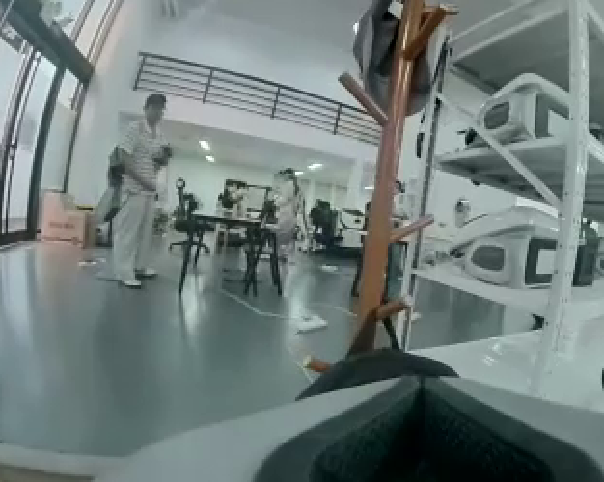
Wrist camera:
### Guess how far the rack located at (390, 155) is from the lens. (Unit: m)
Approximately 0.389 meters

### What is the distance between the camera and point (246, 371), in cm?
Approximately 161.5 centimeters

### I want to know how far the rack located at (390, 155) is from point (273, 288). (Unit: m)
Approximately 3.008 meters

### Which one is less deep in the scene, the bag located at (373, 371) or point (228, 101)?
The bag located at (373, 371)

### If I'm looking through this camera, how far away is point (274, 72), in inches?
Approximately 236.8 inches

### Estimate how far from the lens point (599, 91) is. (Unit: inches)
Approximately 25.9 inches

